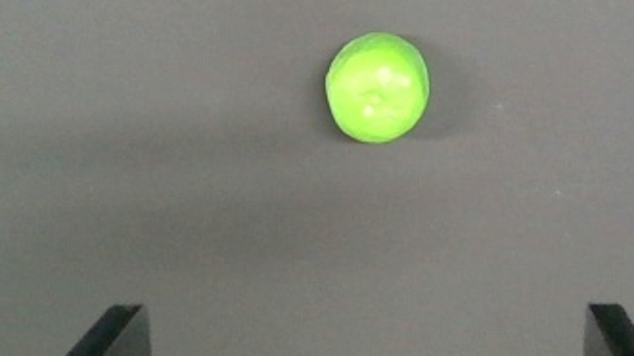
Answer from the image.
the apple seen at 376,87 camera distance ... 51 centimetres.
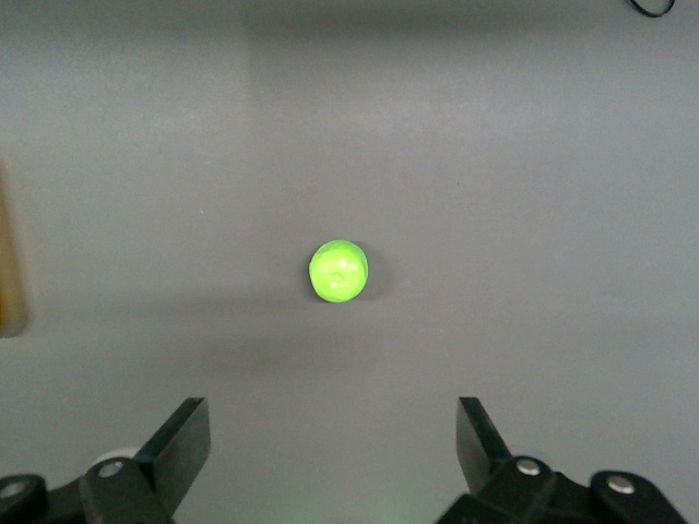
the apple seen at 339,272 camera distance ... 51 centimetres.
